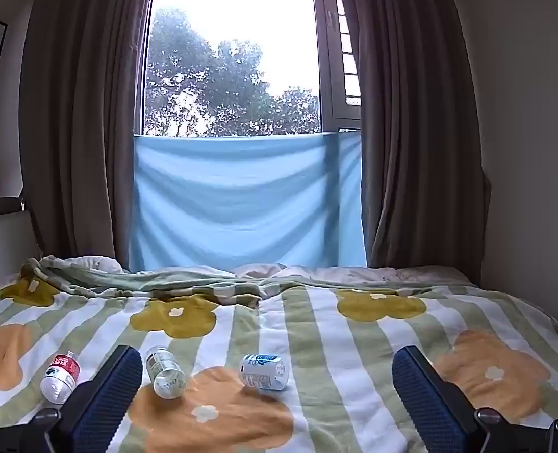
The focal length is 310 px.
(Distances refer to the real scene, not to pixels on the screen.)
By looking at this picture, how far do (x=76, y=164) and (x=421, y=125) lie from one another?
144.5 centimetres

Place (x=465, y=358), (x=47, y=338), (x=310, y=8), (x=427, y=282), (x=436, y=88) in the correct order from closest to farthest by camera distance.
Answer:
(x=465, y=358), (x=47, y=338), (x=427, y=282), (x=436, y=88), (x=310, y=8)

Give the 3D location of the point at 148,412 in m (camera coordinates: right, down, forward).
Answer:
(-0.219, 0.308, 0.426)

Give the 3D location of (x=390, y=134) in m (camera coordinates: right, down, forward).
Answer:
(0.457, -0.386, 1.202)

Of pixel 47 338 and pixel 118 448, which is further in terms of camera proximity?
pixel 47 338

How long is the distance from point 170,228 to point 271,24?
1.118 metres

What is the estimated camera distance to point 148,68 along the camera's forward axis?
51.43 inches

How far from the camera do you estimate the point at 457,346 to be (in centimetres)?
57.7

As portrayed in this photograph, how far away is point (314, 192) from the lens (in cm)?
141.3

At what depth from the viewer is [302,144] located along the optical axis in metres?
1.386

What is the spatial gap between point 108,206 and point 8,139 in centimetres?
69.7

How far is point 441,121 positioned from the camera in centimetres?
120.6

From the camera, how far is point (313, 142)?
1.389 meters

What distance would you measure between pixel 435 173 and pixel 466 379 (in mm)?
978

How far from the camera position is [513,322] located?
0.595 meters

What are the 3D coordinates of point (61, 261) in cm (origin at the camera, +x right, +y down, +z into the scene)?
(-75.6, 10.2, 89.8)

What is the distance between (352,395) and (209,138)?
3.918 feet

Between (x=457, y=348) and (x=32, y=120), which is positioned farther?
(x=32, y=120)

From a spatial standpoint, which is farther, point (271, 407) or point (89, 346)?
point (89, 346)

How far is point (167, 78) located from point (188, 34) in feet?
0.840

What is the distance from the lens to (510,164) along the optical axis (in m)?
0.991

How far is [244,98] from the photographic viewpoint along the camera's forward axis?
1375mm

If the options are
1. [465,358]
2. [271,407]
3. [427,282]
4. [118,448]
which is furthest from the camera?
[427,282]
